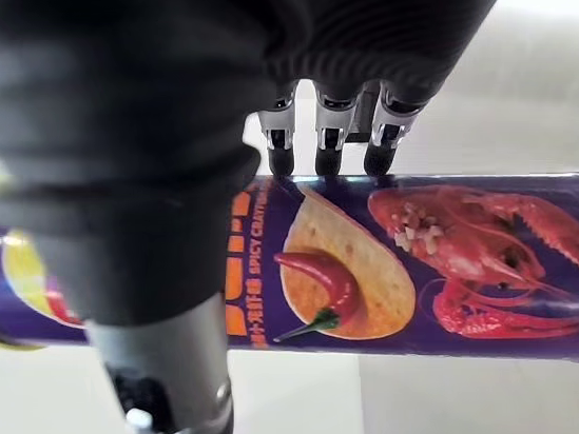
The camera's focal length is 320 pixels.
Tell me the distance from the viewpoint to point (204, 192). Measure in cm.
About 5.6 cm.
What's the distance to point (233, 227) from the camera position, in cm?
Maybe 11.4 cm.
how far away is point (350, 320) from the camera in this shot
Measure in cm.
Somewhere near 10.9 cm.
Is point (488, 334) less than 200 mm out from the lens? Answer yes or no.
Yes
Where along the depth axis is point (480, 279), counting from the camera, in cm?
Somewhere near 10.5 cm.
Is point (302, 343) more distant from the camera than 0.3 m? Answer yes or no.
No
